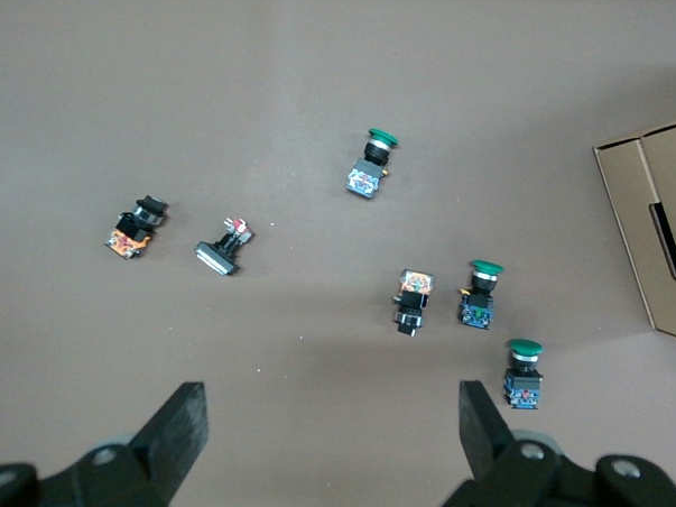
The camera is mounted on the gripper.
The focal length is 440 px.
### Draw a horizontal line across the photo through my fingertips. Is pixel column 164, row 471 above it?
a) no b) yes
a

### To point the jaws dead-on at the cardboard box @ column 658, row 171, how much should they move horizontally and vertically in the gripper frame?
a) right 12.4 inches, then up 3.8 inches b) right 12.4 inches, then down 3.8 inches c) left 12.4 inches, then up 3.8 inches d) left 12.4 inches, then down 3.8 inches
a

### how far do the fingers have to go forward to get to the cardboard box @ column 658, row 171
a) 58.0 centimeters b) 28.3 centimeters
b

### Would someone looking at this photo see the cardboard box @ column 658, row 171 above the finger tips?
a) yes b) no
a

